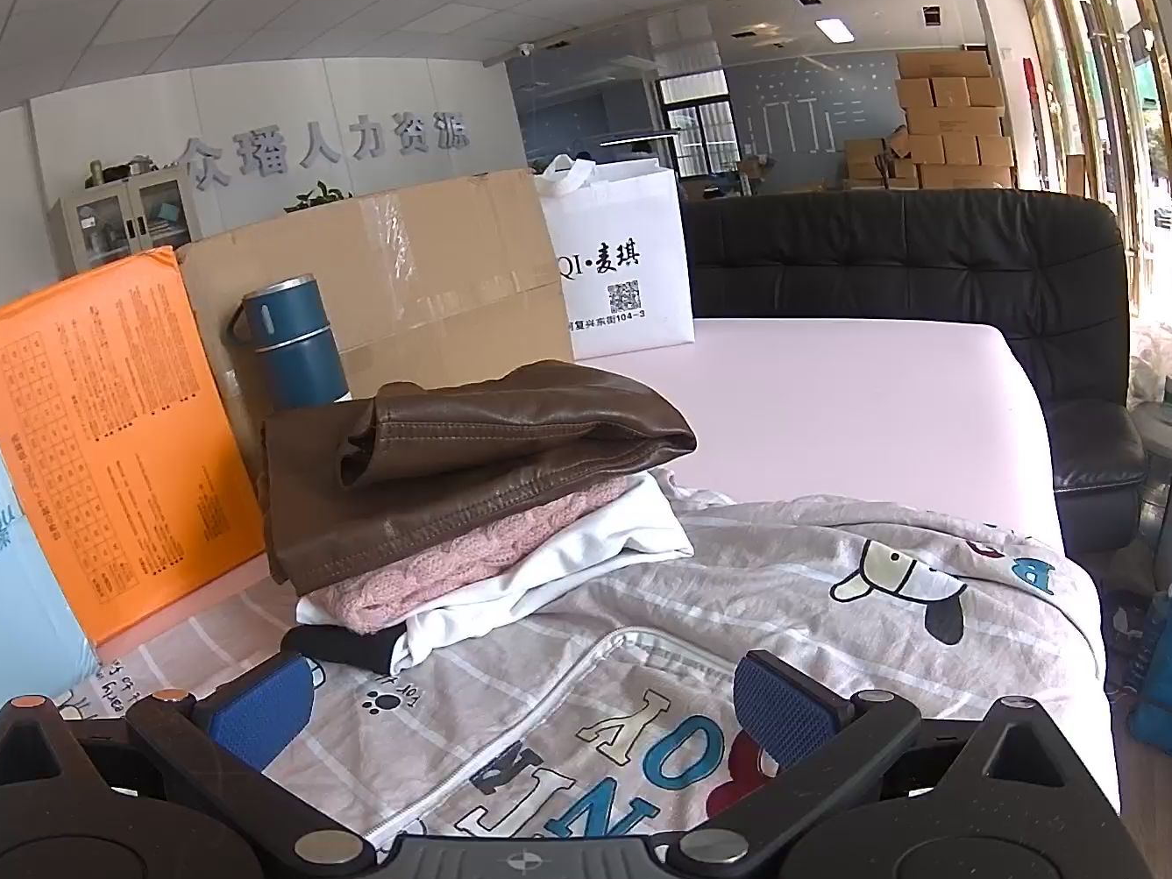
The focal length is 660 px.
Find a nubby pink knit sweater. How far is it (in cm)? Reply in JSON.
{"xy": [452, 569], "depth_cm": 36.4}
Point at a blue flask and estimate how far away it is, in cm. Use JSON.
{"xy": [290, 341], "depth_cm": 47.9}
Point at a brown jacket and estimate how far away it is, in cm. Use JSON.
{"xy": [471, 450], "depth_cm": 34.2}
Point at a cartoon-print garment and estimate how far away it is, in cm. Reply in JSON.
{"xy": [716, 619], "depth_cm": 30.8}
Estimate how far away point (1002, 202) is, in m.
1.183
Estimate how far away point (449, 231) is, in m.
0.636
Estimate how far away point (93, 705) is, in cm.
36.9
